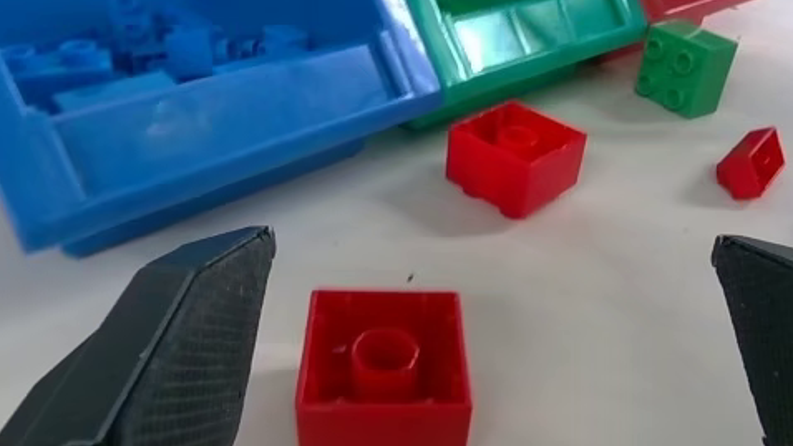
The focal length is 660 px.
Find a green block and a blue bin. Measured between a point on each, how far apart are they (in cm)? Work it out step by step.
Green block: at (685, 65), depth ≈ 27.7 cm
Blue bin: at (257, 111), depth ≈ 17.9 cm
Offset in the image plane ≈ 15.7 cm
Depth offset = 27.7 - 17.9 = 9.8 cm
Straight-line distance = sqrt(offset in the image plane^2 + depth offset^2) = sqrt(15.7^2 + 9.8^2) = 18.5 cm
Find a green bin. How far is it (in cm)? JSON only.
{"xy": [530, 12], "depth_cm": 25.0}
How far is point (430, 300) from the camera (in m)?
0.140
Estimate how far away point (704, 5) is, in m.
0.320
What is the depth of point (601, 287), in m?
0.184
